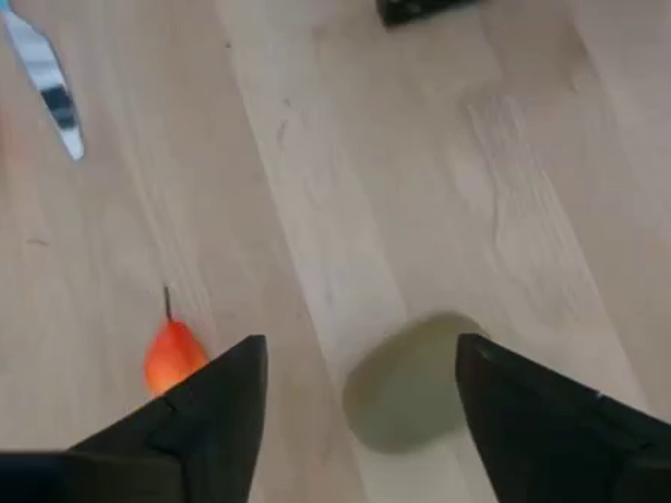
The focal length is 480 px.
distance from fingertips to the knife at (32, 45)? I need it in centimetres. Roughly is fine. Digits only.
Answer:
29
